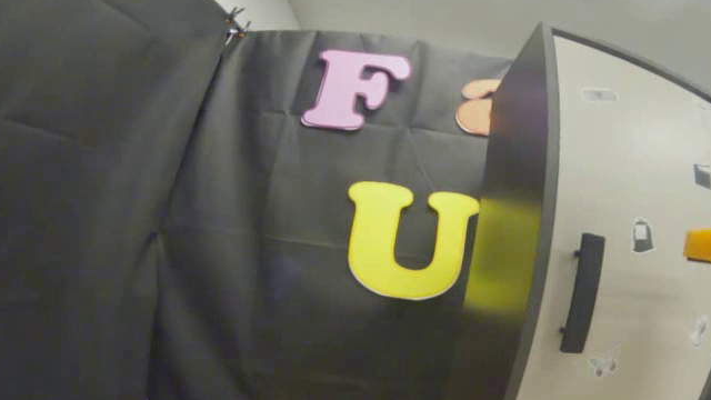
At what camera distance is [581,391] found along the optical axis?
31.7cm

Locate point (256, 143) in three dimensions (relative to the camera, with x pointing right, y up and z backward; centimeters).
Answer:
(-29.9, 20.1, -104.0)

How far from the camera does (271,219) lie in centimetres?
97.5

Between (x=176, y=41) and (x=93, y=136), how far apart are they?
1.504 feet

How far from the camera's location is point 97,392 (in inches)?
22.82

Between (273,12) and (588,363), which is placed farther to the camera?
(273,12)

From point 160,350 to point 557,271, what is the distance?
41.10 inches

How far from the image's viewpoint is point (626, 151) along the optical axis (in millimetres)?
377

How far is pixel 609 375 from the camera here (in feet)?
1.035

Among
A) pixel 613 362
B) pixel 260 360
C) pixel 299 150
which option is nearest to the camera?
pixel 613 362

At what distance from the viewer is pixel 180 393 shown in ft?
2.706

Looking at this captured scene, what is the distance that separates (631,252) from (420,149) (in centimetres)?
74.1

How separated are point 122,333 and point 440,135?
1.098m

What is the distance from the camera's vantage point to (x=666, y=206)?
1.159 feet

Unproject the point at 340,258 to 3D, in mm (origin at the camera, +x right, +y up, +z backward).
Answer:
(-41, -175, -936)

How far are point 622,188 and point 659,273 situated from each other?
0.466 feet

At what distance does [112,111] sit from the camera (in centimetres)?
74.5

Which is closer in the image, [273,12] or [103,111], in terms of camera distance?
[103,111]

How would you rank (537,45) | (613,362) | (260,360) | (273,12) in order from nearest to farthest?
1. (613,362)
2. (537,45)
3. (260,360)
4. (273,12)

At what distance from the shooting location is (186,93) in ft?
3.284

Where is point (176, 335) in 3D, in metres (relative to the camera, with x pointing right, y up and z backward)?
(-0.536, -0.415, -0.870)

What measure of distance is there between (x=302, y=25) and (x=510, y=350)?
124.83 inches

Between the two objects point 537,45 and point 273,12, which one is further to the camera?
point 273,12
